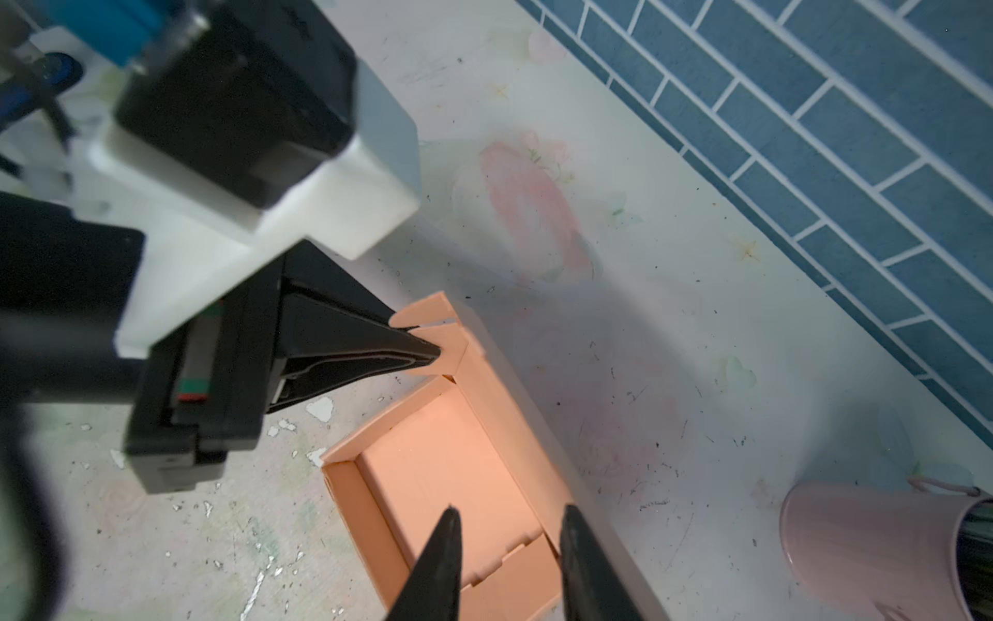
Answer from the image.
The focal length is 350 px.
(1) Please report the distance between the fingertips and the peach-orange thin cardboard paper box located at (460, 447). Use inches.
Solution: approx 8 inches
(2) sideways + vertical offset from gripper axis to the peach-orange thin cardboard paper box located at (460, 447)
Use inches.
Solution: left: 1 inch / down: 5 inches
